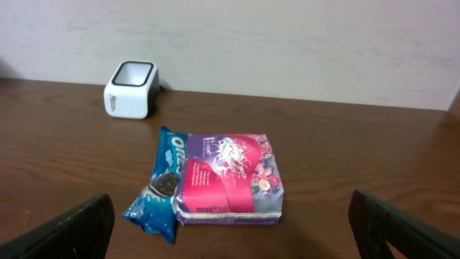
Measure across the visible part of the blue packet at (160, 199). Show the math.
Real size ≈ 12.6 cm
Edges: (145, 233), (185, 145)
Size in pixels = √((185 − 145)² + (233 − 145)²) = 97 px
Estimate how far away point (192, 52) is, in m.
0.56
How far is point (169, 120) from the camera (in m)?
0.48
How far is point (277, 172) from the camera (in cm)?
27.5
